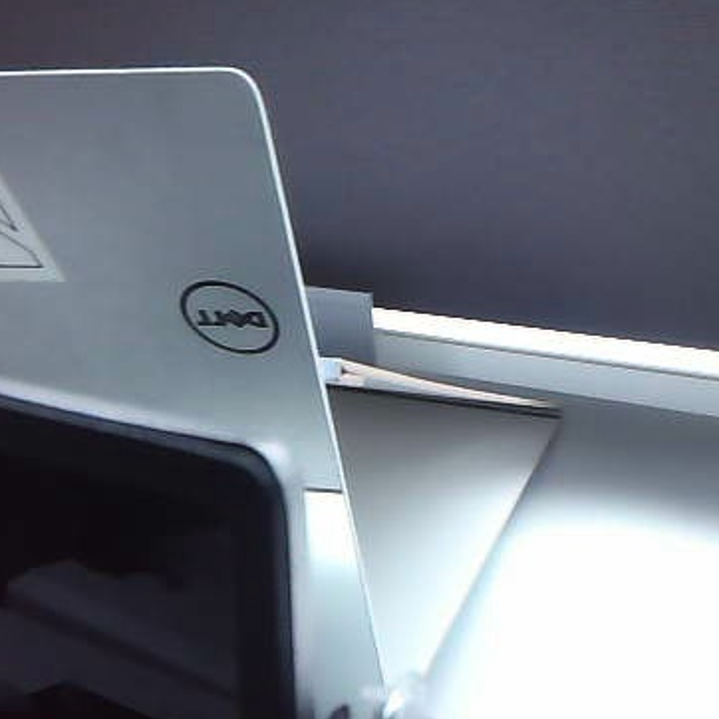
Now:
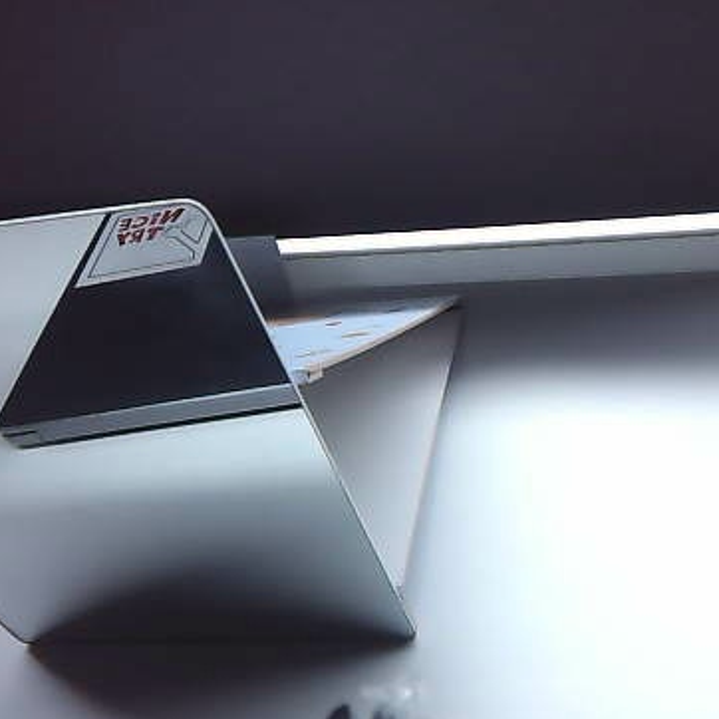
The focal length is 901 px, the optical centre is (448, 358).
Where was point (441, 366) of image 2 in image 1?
[520, 472]
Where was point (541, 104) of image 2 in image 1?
[705, 197]
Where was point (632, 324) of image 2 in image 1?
out of view
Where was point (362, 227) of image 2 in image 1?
[474, 305]
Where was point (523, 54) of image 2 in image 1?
[697, 135]
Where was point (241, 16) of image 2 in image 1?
[402, 46]
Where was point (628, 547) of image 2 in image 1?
out of view
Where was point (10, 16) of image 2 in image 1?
[177, 12]
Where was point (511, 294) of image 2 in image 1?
[623, 415]
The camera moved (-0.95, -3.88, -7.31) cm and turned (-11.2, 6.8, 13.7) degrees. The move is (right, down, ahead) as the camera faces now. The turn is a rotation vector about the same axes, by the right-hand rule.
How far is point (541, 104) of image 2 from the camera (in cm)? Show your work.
Match in image 1: (705, 197)
Lens distortion: small
Without the rotation = (705, 197) rotated by (11.2, -6.8, -13.7) degrees = (537, -33)
Shift in y = -33 − 104 = -137 px
Pixels from centre = -33 − 358 = -391 px
Depth = (focal length × move down − pixels from centre × move ahead) ÷ shift = (901 × (-3.88) − (-391) × (-7.31)) ÷ (-137) = (-3495.88 − 2858.21) ÷ (-137) = -6354.09 ÷ (-137) = 46.4 cm
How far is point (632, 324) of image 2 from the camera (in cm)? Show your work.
Match in image 1: out of view, so can't triangulate
Depth by eye ≈ 50.4 cm
